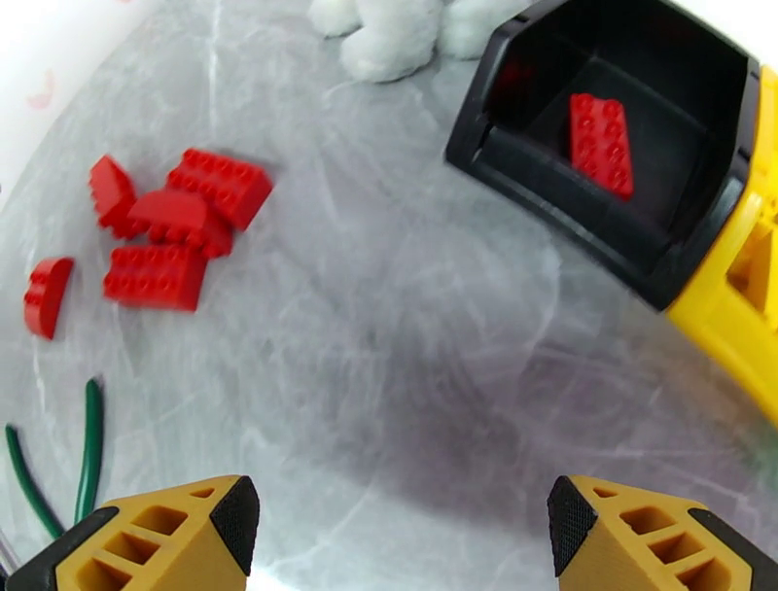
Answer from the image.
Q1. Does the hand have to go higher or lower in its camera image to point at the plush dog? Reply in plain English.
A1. In my own camera frame, to point at the plush dog I have to go up.

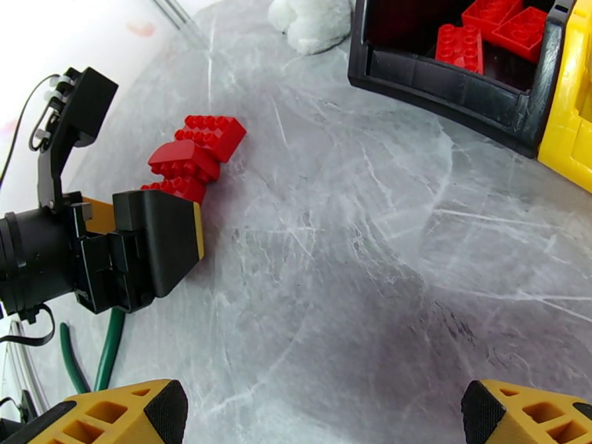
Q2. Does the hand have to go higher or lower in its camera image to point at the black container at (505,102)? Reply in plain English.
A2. In my own camera frame, to point at the black container I have to go up.

